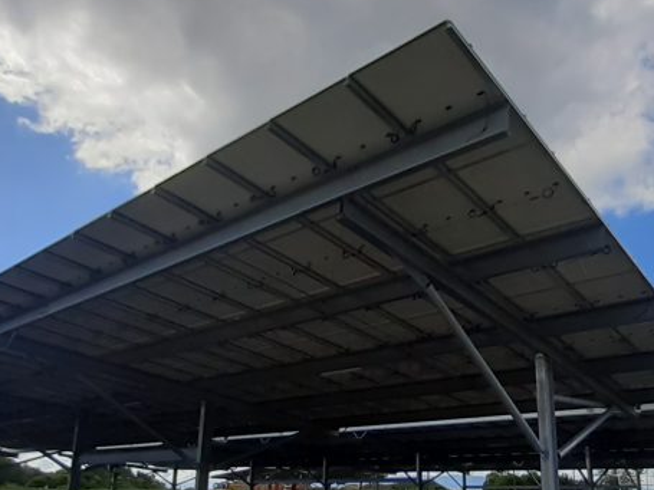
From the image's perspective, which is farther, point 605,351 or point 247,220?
point 605,351

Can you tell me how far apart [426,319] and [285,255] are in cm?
369

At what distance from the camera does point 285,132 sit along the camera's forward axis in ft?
25.8

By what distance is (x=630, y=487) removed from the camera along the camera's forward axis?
144 ft

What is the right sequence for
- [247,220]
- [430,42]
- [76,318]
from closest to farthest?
1. [430,42]
2. [247,220]
3. [76,318]

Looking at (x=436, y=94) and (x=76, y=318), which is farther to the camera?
(x=76, y=318)

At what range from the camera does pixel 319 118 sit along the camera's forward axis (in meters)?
7.50

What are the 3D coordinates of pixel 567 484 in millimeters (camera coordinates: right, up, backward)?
(24249, -24048, -58122)

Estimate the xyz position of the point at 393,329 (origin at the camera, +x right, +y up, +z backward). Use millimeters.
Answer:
(1519, -1906, -13608)

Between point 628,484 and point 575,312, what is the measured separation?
144 ft

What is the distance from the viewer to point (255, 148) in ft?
27.0

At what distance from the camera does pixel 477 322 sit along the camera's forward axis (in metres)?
12.1

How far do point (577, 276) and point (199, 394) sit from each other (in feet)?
46.1

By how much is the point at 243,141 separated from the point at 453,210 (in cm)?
298

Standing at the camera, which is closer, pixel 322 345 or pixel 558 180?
pixel 558 180

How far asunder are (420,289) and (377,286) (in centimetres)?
177

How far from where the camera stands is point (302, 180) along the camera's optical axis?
8.55 metres

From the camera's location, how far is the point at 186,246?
10553 mm

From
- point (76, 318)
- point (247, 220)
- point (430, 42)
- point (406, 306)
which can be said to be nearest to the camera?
point (430, 42)

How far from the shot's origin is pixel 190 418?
82.8 ft

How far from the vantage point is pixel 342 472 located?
46171 millimetres

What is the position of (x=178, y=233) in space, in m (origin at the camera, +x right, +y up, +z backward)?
(-2.34, 0.14, -10.40)

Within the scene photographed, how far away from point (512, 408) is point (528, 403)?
7605 millimetres
